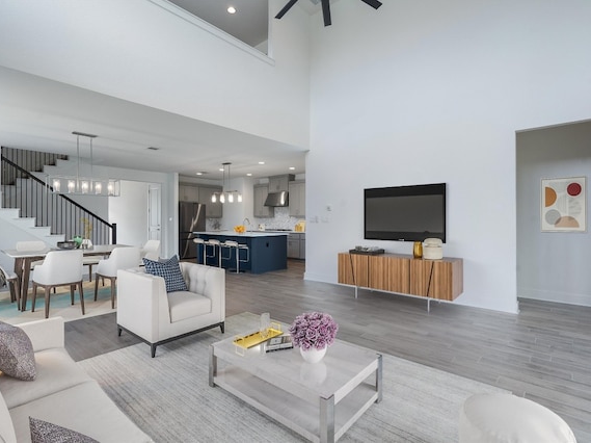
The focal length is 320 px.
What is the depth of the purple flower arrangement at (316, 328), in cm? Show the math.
Edge pixels: (289, 330), (337, 330)
Actual size ≈ 30.5 cm
Apparent size = 337 - 289 = 48 px
Depth = focal length * actual size / apparent size = 320 * 30.5 / 48 = 203.3 cm
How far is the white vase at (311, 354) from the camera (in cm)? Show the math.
Edge pixels: (299, 350), (327, 348)
Actual size ≈ 18.5 cm
Apparent size = sqrt((327 - 299)^2 + (350 - 348)^2) = 28 px
Depth = focal length * actual size / apparent size = 320 * 18.5 / 28 = 211.4 cm
